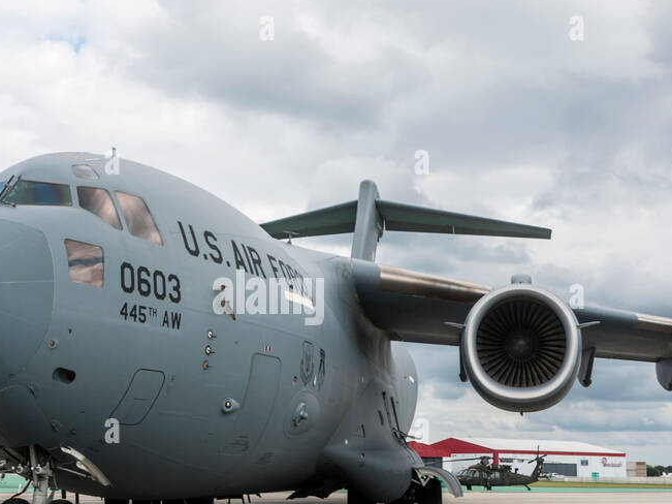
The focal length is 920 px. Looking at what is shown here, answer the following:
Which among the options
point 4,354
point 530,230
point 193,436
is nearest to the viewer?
point 4,354

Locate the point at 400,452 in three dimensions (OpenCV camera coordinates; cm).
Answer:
(133, 418, 1911)

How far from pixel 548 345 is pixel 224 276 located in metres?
6.25

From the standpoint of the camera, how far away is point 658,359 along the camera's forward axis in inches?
838

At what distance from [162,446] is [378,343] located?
8.34 meters

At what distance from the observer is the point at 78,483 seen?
37.7ft

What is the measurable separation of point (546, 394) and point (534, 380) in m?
1.17

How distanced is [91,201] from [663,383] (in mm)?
14211

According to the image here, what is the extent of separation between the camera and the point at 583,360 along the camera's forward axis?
18.6 meters

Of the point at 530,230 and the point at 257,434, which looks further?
the point at 530,230

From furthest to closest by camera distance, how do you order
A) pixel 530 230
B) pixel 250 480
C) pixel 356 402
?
pixel 530 230 → pixel 356 402 → pixel 250 480

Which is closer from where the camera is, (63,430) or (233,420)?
(63,430)

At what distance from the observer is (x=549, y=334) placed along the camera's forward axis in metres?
15.8

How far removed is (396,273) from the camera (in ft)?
57.7

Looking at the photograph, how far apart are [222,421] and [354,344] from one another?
543 cm

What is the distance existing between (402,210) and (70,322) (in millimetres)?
15336

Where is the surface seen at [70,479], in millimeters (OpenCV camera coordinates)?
(-3383, 2892, 11385)

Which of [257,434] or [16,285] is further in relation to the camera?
[257,434]

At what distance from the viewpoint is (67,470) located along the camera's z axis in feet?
34.7

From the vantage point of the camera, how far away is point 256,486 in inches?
587

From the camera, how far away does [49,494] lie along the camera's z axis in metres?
9.98

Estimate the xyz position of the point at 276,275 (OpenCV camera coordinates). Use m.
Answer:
(-0.92, 0.36, 14.09)

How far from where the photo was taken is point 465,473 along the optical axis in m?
62.9
